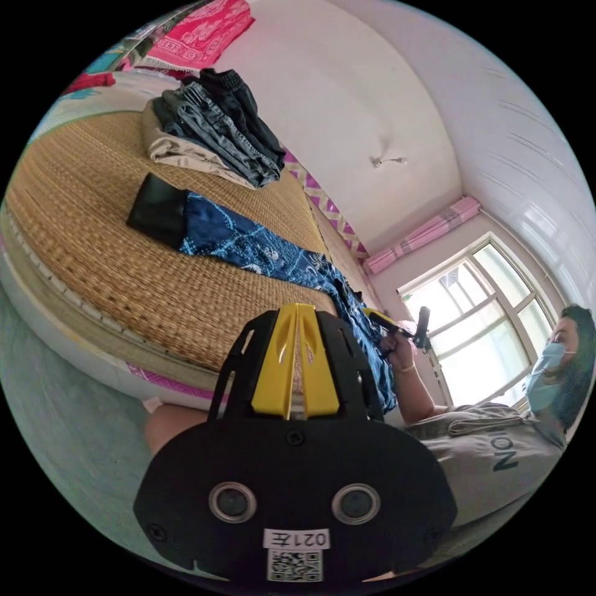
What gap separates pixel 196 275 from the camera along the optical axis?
0.19 meters

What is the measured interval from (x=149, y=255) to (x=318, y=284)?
381 mm

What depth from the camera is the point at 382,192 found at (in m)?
1.78

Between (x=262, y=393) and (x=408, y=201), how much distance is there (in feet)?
8.81

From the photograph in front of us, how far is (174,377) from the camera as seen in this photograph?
132mm

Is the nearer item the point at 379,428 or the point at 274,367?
the point at 379,428

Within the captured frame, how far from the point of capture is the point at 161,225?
0.15m

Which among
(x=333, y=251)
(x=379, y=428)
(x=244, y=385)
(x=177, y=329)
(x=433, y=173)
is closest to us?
(x=379, y=428)

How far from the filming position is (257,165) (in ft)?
1.28

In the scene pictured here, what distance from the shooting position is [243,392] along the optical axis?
65 mm

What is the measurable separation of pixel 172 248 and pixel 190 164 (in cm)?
26.3

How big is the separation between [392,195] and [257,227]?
227.6 cm

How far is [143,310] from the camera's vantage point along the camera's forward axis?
11.5cm

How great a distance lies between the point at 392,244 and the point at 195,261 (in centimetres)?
269.6

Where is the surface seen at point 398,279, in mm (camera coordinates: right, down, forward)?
(1326, -335, 2126)

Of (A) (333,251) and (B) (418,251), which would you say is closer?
(A) (333,251)

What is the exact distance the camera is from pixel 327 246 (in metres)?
0.96

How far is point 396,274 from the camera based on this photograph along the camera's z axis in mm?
2164

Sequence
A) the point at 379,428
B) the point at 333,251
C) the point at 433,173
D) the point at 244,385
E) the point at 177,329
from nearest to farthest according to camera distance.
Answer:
the point at 379,428, the point at 244,385, the point at 177,329, the point at 333,251, the point at 433,173

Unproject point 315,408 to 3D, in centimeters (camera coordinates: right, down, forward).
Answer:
(0.6, 4.1, 6.2)

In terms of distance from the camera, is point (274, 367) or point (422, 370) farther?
point (422, 370)

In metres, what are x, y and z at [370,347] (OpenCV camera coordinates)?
(0.265, 0.162, 0.614)

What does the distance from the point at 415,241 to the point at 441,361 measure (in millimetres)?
1567
